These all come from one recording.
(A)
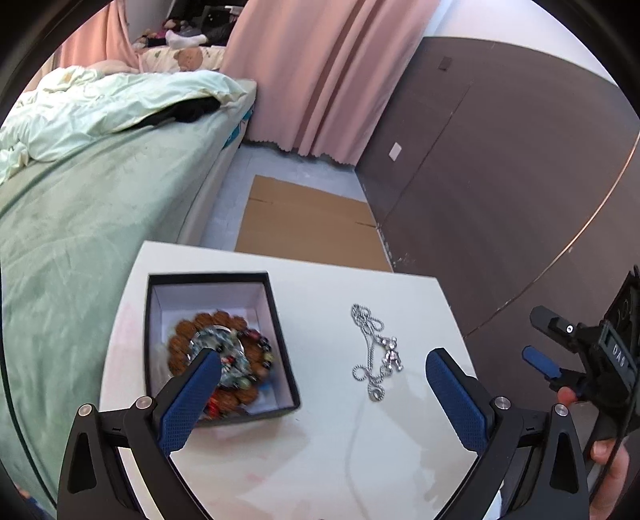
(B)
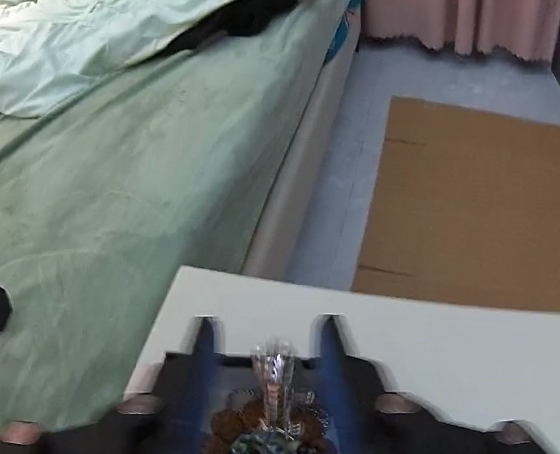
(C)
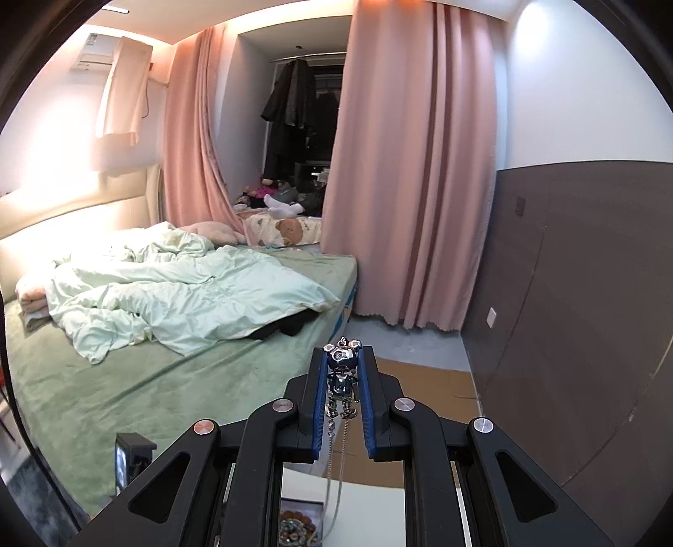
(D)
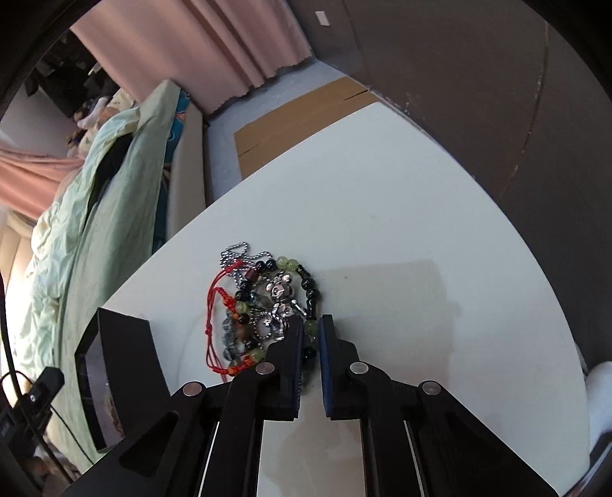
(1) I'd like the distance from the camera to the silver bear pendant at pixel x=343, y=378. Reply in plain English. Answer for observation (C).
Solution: The depth is 11.6 cm.
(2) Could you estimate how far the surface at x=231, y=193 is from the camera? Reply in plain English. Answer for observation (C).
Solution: About 199.8 cm from the camera.
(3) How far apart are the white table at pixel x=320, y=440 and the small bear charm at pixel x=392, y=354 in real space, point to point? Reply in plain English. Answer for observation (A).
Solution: roughly 12.7 cm
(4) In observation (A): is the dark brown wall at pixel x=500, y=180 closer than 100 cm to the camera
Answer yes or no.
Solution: Yes
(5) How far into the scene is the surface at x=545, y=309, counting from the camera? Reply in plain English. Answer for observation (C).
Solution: About 73.6 cm from the camera.
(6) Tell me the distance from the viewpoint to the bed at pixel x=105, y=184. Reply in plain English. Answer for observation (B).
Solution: Depth: 40.0 cm.
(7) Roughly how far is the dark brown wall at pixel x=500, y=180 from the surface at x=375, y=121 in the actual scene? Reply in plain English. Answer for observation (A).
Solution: I'd say 104.6 cm.
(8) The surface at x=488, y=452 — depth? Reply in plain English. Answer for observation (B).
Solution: It's 6.1 cm away.
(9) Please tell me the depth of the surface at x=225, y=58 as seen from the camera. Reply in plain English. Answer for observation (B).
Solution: Close to 57.1 cm.
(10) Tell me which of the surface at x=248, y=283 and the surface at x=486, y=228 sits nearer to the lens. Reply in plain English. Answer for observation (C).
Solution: the surface at x=248, y=283
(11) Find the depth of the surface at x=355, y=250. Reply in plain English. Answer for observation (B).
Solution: I'd say 85.6 cm.
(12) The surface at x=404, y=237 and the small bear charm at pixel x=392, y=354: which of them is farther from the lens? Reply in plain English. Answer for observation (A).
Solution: I'd go with the surface at x=404, y=237.
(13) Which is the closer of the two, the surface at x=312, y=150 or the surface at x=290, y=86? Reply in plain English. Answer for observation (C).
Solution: The surface at x=290, y=86 is the nearer one.
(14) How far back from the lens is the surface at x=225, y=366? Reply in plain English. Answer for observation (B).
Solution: Roughly 20.7 cm.
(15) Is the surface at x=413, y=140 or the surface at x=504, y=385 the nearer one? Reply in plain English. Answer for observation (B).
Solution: That would be the surface at x=504, y=385.
